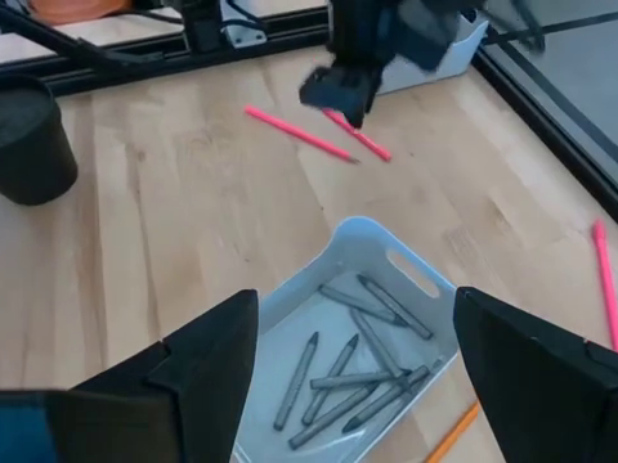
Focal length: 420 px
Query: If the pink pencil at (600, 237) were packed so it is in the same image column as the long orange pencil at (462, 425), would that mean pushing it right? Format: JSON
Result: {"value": "no"}
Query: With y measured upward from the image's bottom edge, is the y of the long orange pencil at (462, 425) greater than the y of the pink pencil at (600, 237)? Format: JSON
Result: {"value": "no"}
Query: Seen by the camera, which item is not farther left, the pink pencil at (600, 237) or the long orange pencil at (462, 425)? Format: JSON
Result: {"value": "the pink pencil"}
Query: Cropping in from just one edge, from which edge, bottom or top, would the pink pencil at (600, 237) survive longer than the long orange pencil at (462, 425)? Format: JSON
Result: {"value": "bottom"}
